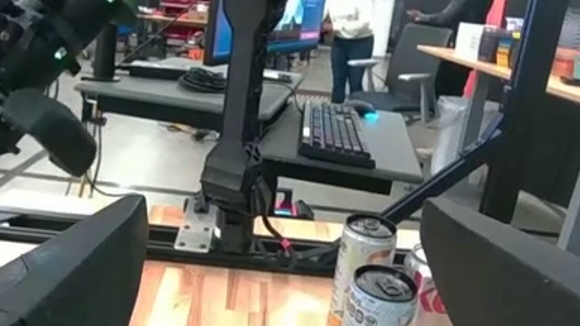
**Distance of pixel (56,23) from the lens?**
316 millimeters.

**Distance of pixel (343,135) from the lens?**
1106 millimeters.

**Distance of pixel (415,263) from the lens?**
561 millimeters.

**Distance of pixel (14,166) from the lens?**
2952 millimeters.

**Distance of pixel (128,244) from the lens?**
91 millimeters.

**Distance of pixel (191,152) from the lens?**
3772 millimeters.

